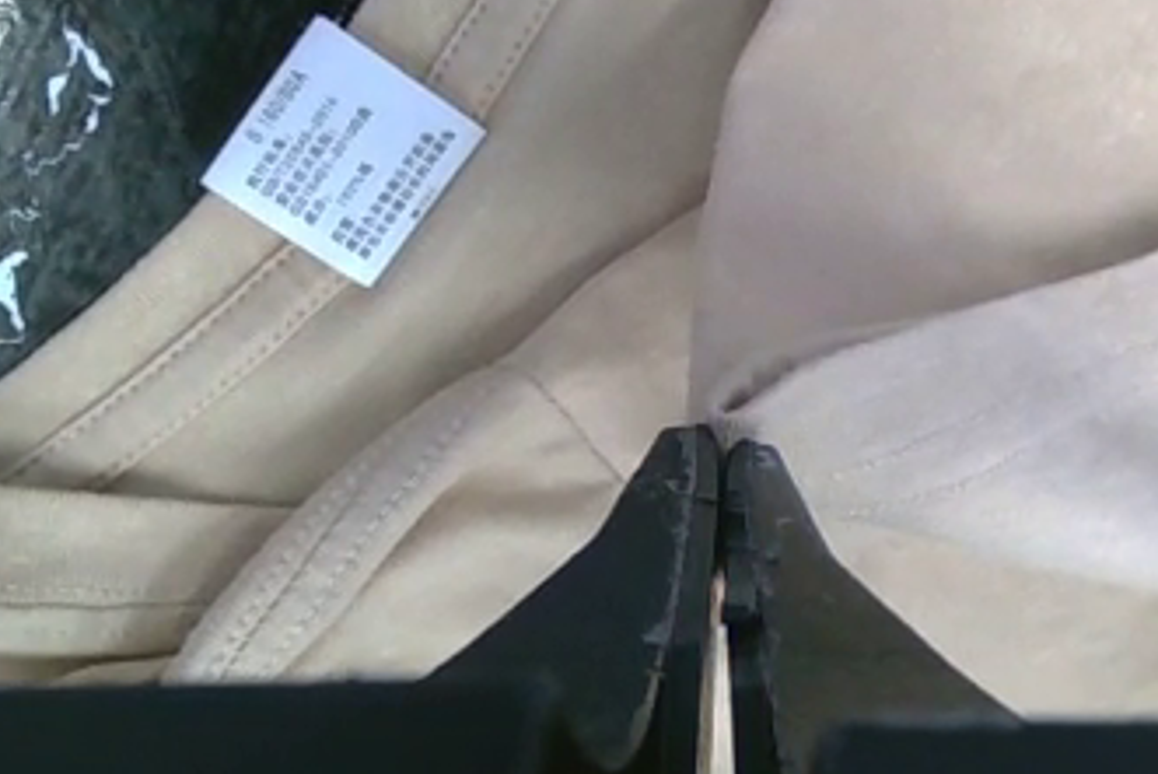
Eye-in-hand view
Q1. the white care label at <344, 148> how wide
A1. 3.0 cm

